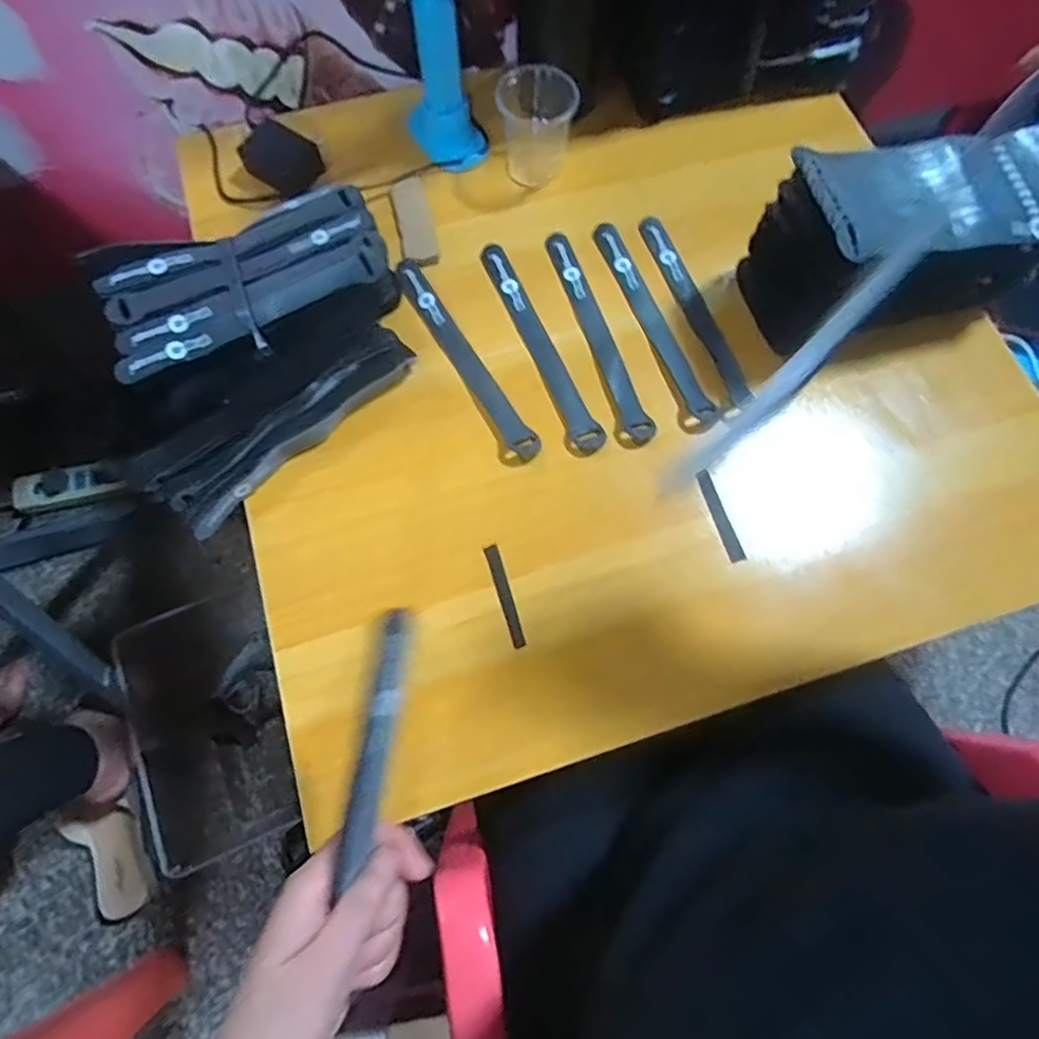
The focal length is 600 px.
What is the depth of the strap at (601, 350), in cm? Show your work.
Opposite edges: (548, 237), (644, 444)
Real size ≈ 18.2 cm
Size in pixels = √((644 − 548)² + (444 − 237)²) = 228 px
Distance = focal length × real size ÷ size in pixels = 600 × 18.2 ÷ 228 = 47.9 cm
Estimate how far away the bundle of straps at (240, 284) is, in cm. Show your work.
Opposite edges: (113, 340), (383, 240)
Real size ≈ 22.1 cm
Size in pixels = √((383 − 113)² + (340 − 240)²) = 288 px
Distance = focal length × real size ÷ size in pixels = 600 × 22.1 ÷ 288 = 46.0 cm
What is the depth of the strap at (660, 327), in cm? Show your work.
Opposite edges: (597, 226), (709, 424)
Real size ≈ 18.2 cm
Size in pixels = √((709 − 597)² + (424 − 226)²) = 227 px
Distance = focal length × real size ÷ size in pixels = 600 × 18.2 ÷ 227 = 48.1 cm
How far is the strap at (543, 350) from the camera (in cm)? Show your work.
Opposite edges: (482, 251), (594, 451)
Real size ≈ 18.2 cm
Size in pixels = √((594 − 482)² + (451 − 251)²) = 229 px
Distance = focal length × real size ÷ size in pixels = 600 × 18.2 ÷ 229 = 47.7 cm
